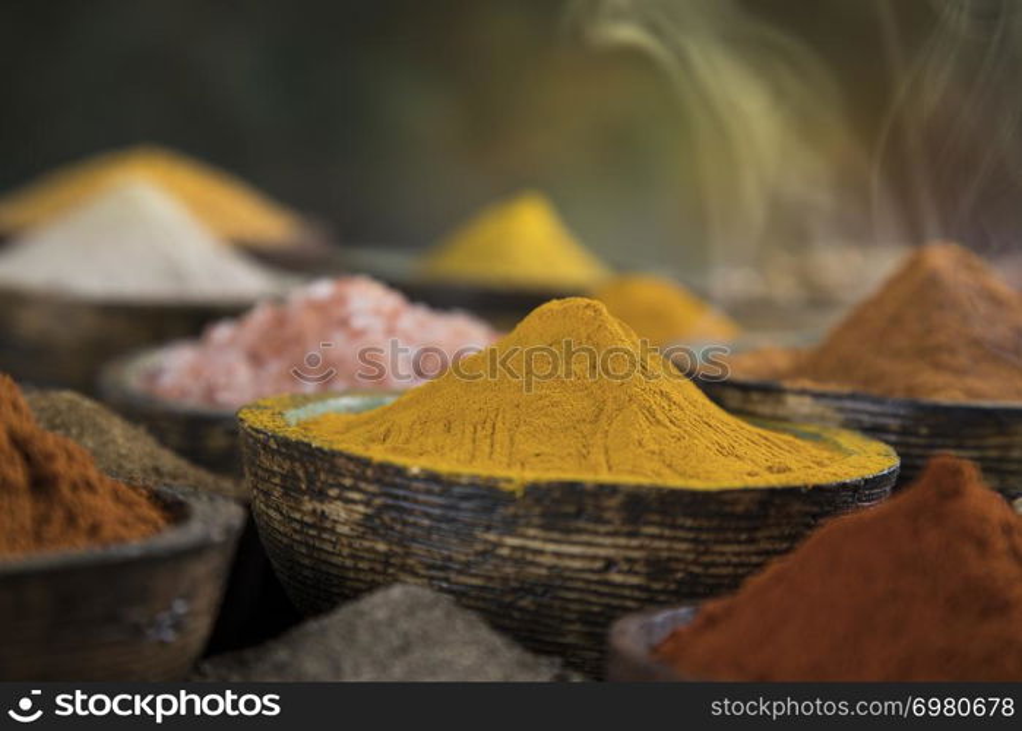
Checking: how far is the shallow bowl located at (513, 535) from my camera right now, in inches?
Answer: 14.7
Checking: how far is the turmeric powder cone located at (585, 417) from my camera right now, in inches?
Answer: 15.8
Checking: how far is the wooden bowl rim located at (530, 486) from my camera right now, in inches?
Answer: 14.6
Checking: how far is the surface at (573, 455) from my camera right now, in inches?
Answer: 15.3
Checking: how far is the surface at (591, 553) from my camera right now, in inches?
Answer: 14.7
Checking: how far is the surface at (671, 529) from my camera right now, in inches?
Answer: 14.7
